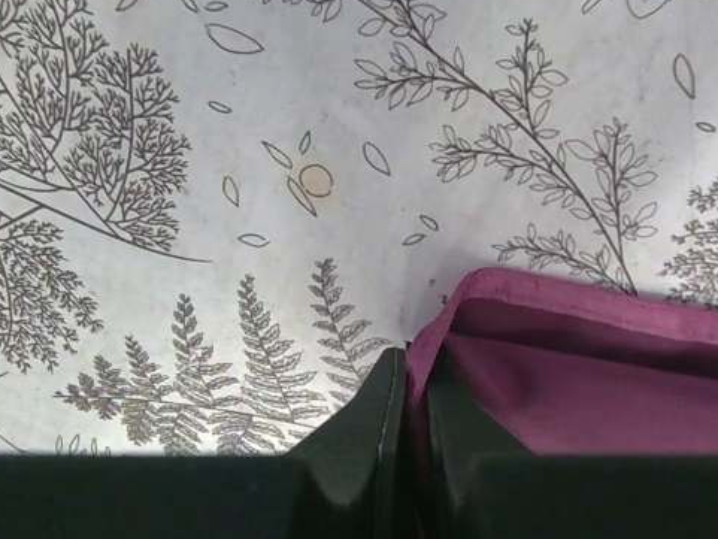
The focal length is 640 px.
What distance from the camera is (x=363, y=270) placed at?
0.15m

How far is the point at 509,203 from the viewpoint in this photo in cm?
13.4

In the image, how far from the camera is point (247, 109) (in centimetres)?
13.5

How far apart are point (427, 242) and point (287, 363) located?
5.0cm

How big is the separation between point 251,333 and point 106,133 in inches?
2.19

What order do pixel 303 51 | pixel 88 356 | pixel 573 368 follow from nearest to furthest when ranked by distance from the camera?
1. pixel 303 51
2. pixel 573 368
3. pixel 88 356

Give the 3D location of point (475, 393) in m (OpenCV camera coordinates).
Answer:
(0.027, 0.029, 0.148)

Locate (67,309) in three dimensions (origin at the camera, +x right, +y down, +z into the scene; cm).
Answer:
(-7.2, 1.0, 16.8)

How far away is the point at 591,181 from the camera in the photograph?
0.13 metres

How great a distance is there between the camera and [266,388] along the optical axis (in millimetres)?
170

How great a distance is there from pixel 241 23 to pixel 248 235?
0.04 metres

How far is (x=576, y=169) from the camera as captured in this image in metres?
0.13

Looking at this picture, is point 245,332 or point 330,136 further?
point 245,332

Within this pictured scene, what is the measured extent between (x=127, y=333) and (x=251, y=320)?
0.03 m

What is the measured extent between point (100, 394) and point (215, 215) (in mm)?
67

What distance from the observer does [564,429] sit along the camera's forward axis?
5.94 inches

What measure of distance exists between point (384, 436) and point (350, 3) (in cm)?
8.0

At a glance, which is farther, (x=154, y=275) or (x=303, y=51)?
(x=154, y=275)

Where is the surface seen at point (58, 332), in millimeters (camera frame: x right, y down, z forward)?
(-76, 16, 172)

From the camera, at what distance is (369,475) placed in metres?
0.07

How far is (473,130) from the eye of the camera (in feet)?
0.42

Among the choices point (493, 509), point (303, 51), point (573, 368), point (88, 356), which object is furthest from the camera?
point (88, 356)

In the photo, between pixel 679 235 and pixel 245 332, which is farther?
pixel 245 332
